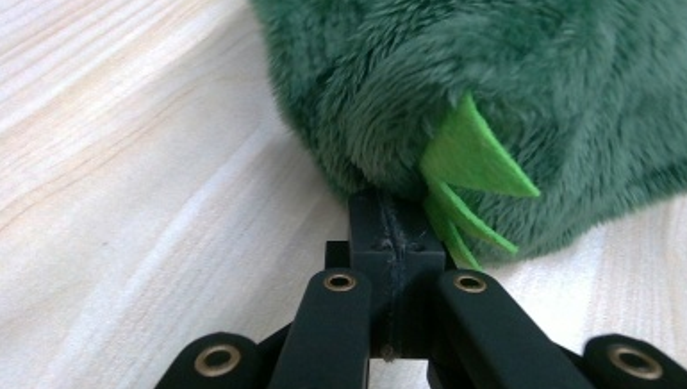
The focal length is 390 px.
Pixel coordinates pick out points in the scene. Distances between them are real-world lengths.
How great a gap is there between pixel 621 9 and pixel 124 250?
5.49 inches

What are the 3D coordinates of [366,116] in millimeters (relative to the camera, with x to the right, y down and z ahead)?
(6, -20, 98)

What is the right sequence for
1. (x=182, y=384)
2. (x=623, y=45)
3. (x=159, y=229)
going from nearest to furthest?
(x=182, y=384), (x=623, y=45), (x=159, y=229)

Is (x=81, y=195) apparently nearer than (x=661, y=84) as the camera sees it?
No

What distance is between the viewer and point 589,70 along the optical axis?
87 millimetres

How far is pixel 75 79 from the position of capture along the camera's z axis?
13.3cm

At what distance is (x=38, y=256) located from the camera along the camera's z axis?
104 millimetres

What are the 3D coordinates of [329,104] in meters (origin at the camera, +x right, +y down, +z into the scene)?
(-0.004, -0.024, 0.104)

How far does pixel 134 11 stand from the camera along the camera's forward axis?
0.15 m

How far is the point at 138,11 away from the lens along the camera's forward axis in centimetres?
15.2

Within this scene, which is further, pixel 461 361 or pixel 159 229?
pixel 159 229

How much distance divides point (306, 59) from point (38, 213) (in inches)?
3.44

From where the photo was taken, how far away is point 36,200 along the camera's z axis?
0.11 meters

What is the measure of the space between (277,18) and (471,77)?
5.2 cm

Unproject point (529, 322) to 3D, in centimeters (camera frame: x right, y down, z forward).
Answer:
(2.9, 2.0, 6.1)

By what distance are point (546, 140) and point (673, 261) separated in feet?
0.29

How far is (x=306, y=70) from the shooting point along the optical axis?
0.340 ft

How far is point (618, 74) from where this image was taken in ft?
0.29

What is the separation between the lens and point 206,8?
0.520 ft

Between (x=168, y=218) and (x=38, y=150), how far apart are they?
0.05 m

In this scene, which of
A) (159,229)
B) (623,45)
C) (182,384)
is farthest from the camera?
(159,229)

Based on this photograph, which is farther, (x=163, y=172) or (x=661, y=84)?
(x=163, y=172)

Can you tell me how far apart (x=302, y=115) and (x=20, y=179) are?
85 mm
